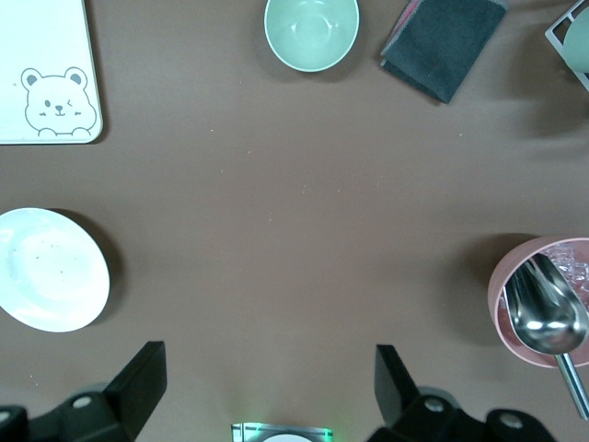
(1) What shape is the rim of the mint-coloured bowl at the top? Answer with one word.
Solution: Round
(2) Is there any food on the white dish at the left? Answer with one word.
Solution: No
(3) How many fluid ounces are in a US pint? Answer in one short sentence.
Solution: A US pint has 16 fluid ounces.
(4) Tell me the distance from the camera to the metal scoop seen at <545, 308>. I need it in centimeters.
Solution: Approximately 50.3 cm.
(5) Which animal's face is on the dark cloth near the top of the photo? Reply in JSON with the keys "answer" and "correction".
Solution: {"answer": null, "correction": "The cloth shows no animal face; the bear drawing is on the white board-like item at the top left."}
(6) Say the depth of the spot at pixel <206, 175>. I need it in centimeters.
Solution: Approximately 56.4 cm.
